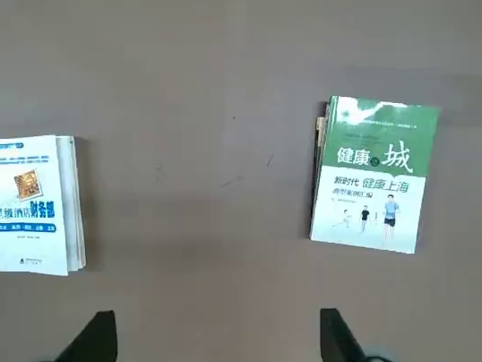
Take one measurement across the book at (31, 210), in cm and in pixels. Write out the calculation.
Actual size: about 23.6 cm
Opposite edges: (24, 137), (37, 272)
Size in pixels = sqrt((37 - 24)^2 + (272 - 137)^2) = 136 px
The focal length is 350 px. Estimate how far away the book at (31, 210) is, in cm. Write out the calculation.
Depth = focal length * actual size / size in pixels = 350 * 23.6 / 136 = 60.7 cm
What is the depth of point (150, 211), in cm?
62.6
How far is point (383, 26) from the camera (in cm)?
57.9
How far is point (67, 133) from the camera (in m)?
0.62
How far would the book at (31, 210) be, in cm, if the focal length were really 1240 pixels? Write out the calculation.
Depth = focal length * actual size / size in pixels = 1240 * 23.6 / 136 = 215.2 cm
